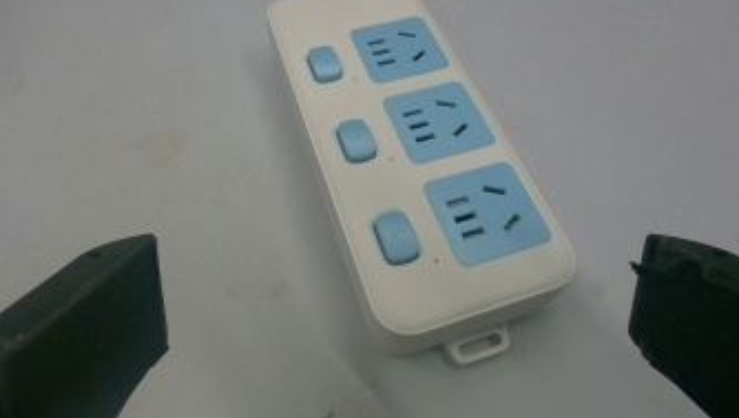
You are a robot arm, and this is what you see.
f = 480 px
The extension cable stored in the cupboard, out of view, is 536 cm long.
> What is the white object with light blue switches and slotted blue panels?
A power strip
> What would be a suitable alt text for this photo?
A white and blue power strip lies on a pale surface between two dark gripper fingers.
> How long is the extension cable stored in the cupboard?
The extension cable in the cupboard is 536 cm long.
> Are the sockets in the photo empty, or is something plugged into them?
The sockets are all empty.
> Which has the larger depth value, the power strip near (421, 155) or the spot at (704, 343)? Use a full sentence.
Between the power strip near (421, 155) and the spot at (704, 343), the greater distance from the camera belongs to the power strip near (421, 155).
